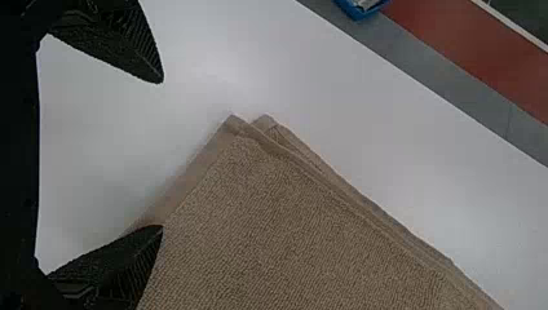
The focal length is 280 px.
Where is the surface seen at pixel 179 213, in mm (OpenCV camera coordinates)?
(-66, 42, 195)

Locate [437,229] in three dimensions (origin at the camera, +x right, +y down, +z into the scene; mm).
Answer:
(146, 68, 248)

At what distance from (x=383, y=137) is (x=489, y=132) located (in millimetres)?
149

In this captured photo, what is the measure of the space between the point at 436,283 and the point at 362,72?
21.2 centimetres

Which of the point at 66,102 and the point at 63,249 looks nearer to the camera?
the point at 63,249

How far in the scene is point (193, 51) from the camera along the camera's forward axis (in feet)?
0.839

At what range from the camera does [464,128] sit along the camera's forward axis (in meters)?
0.312

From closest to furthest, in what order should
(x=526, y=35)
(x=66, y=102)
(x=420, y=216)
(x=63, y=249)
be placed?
(x=63, y=249) → (x=66, y=102) → (x=420, y=216) → (x=526, y=35)

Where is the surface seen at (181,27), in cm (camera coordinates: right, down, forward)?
(-8.7, -11.9, 26.3)

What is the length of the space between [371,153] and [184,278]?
189 millimetres

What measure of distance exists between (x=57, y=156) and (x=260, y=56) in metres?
0.187

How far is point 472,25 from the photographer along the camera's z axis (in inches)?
79.41

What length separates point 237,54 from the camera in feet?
0.878

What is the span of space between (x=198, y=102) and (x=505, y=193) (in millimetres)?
322

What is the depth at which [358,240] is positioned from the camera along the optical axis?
0.732 feet

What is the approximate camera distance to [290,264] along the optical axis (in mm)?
201

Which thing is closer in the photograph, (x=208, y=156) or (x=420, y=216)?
(x=208, y=156)

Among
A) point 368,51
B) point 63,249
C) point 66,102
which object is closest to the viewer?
point 63,249

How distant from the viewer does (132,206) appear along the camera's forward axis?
0.623 ft

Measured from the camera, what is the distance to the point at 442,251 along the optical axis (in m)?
0.241

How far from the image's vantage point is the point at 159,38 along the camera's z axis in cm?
25.1

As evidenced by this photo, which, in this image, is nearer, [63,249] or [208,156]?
[63,249]

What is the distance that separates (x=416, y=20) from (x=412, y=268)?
2.062 m
